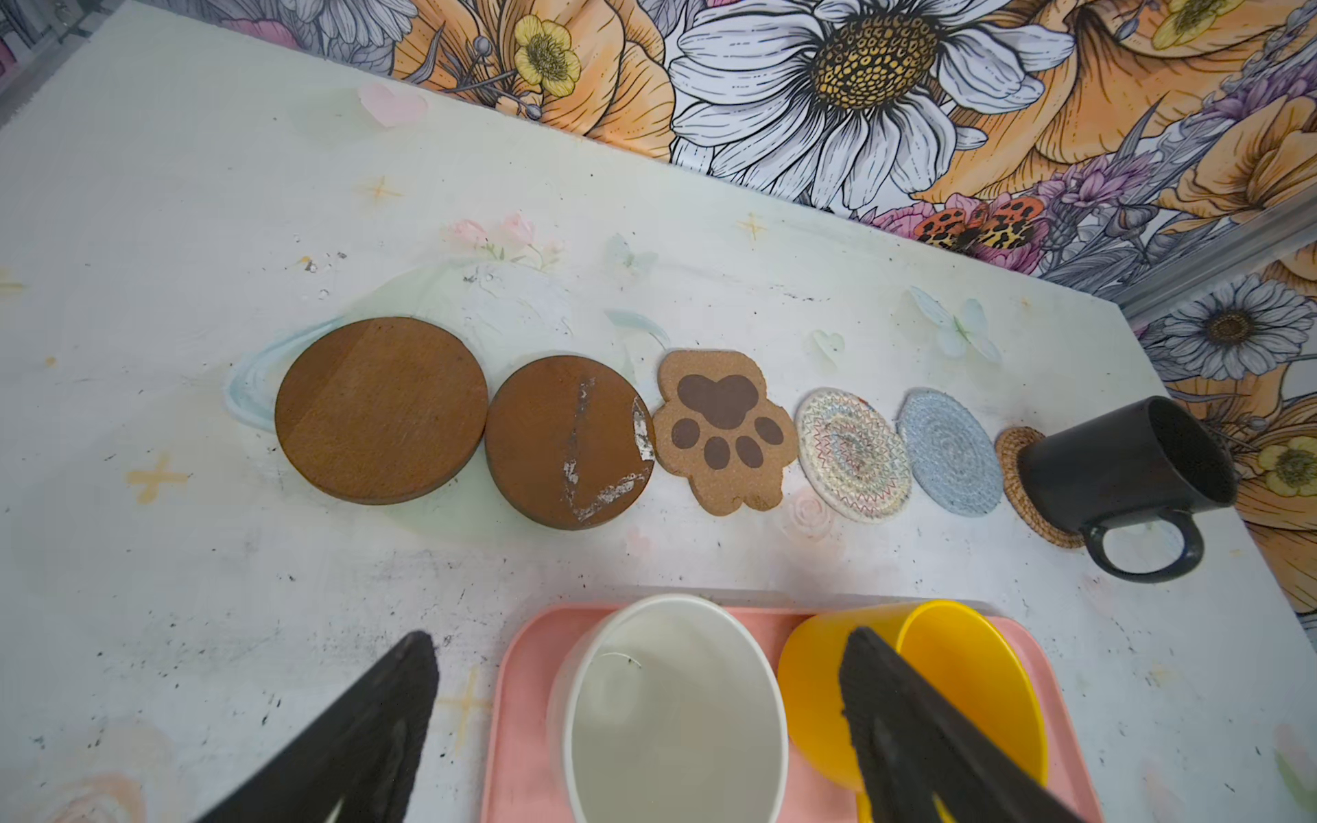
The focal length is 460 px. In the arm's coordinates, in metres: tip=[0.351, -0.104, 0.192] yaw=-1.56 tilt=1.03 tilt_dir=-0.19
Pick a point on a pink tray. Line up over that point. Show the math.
Pink tray: pixel (523, 793)
Going straight down, the gripper lands at: (570, 674)
Offset right in the picture ~ 0.000 m
Offset up in the picture ~ -0.043 m
Picture right, in the arm's axes = (cos(yaw), sin(yaw)) = (cos(-1.56), sin(-1.56)) = (0.011, -1.000)
Picture up, in the arm's axes = (-sin(yaw), cos(yaw)) = (1.000, 0.011)
Move = offset right * picture right + offset up * picture up = 0.000 * (0.011, -1.000) + (-0.043) * (1.000, 0.011) = (-0.043, 0.000) m
Goal = tip + move = (0.351, -0.104) + (-0.043, 0.000) = (0.308, -0.104) m
Distance to move = sqrt((-0.043)**2 + 0.000**2) = 0.043 m
Already lined up (within 0.02 m)? 0.043 >= 0.02, so no
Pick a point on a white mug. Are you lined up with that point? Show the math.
White mug: pixel (665, 698)
Going straight down, the gripper lands at: (570, 674)
Offset right in the picture ~ 0.065 m
Offset up in the picture ~ -0.009 m
Picture right, in the arm's axes = (cos(yaw), sin(yaw)) = (cos(-1.56), sin(-1.56)) = (0.011, -1.000)
Picture up, in the arm's axes = (-sin(yaw), cos(yaw)) = (1.000, 0.011)
Move = offset right * picture right + offset up * picture up = 0.065 * (0.011, -1.000) + (-0.009) * (1.000, 0.011) = (-0.008, -0.065) m
Goal = tip + move = (0.351, -0.104) + (-0.008, -0.065) = (0.343, -0.169) m
Distance to move = sqrt((-0.008)**2 + (-0.065)**2) = 0.065 m
Lined up (within 0.02 m)? 0.065 >= 0.02, so no
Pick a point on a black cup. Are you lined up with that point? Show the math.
Black cup: pixel (1136, 467)
Going straight down, the gripper lands at: (570, 674)
Offset right in the picture ~ 0.416 m
Offset up in the picture ~ 0.123 m
Picture right, in the arm's axes = (cos(yaw), sin(yaw)) = (cos(-1.56), sin(-1.56)) = (0.011, -1.000)
Picture up, in the arm's axes = (-sin(yaw), cos(yaw)) = (1.000, 0.011)
Move = offset right * picture right + offset up * picture up = 0.416 * (0.011, -1.000) + 0.123 * (1.000, 0.011) = (0.128, -0.415) m
Goal = tip + move = (0.351, -0.104) + (0.128, -0.415) = (0.479, -0.519) m
Distance to move = sqrt(0.128**2 + (-0.415)**2) = 0.434 m
Lined up (within 0.02 m)? 0.434 >= 0.02, so no
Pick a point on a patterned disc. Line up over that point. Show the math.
Patterned disc: pixel (953, 458)
Going straight down, the gripper lands at: (570, 674)
Offset right in the picture ~ 0.342 m
Offset up in the picture ~ 0.152 m
Picture right, in the arm's axes = (cos(yaw), sin(yaw)) = (cos(-1.56), sin(-1.56)) = (0.011, -1.000)
Picture up, in the arm's axes = (-sin(yaw), cos(yaw)) = (1.000, 0.011)
Move = offset right * picture right + offset up * picture up = 0.342 * (0.011, -1.000) + 0.152 * (1.000, 0.011) = (0.156, -0.340) m
Goal = tip + move = (0.351, -0.104) + (0.156, -0.340) = (0.507, -0.444) m
Distance to move = sqrt(0.156**2 + (-0.340)**2) = 0.374 m
Already lined up (within 0.02 m)? 0.374 >= 0.02, so no
